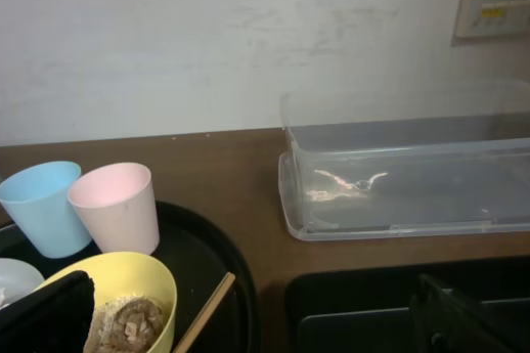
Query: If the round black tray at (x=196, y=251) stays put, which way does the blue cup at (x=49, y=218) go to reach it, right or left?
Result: right
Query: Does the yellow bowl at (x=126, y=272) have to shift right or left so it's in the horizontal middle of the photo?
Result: right
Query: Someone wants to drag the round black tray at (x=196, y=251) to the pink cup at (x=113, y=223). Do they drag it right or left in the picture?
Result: left
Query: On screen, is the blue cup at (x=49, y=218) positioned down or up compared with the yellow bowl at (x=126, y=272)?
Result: up
